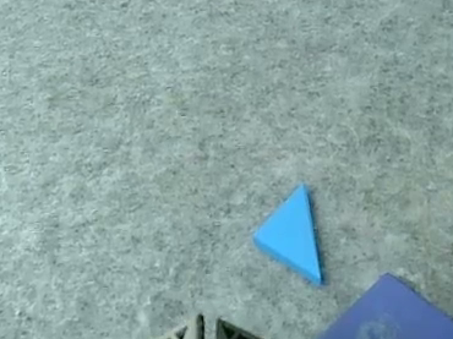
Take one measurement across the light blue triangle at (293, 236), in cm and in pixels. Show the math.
Physical span: about 2.5 cm
Opposite edges: (256, 243), (316, 233)
Span in the image = sqrt((316 - 256)^2 + (243 - 233)^2) = 61 px
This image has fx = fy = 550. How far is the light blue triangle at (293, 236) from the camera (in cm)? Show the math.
Depth = focal length * physical span / span in the image = 550 * 2.5 / 61 = 22.5 cm
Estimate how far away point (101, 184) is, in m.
0.253
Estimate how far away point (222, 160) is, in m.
0.250
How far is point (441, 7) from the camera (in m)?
0.287
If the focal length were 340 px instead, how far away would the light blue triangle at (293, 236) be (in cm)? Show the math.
Depth = focal length * physical span / span in the image = 340 * 2.5 / 61 = 13.9 cm
